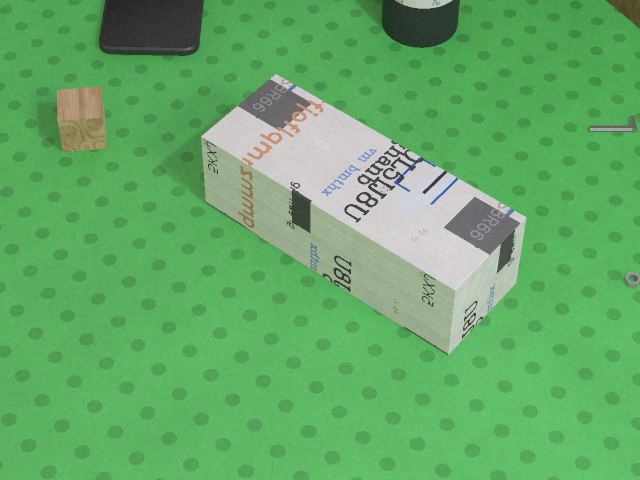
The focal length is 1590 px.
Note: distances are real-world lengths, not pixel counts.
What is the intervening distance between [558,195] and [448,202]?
0.131m

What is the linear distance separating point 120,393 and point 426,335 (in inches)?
7.95

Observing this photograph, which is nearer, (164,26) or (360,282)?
(360,282)

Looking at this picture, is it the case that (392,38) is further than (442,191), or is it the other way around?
(392,38)

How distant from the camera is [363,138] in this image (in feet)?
3.521

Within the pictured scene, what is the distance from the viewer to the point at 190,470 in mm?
984

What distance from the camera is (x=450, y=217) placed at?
1028 millimetres

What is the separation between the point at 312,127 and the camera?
1080 millimetres

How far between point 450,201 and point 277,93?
151mm

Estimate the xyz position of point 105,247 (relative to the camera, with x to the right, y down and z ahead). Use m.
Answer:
(-0.148, 0.005, 1.100)

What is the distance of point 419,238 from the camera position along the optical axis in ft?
3.333

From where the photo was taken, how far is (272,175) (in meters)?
1.051

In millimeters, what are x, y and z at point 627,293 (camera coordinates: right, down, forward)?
(208, 36, 1076)

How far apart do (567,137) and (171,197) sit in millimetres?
294

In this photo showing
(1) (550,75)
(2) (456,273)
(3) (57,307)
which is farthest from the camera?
(1) (550,75)

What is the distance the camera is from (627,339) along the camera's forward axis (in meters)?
1.051

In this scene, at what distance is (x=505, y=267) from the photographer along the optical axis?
1.046 meters
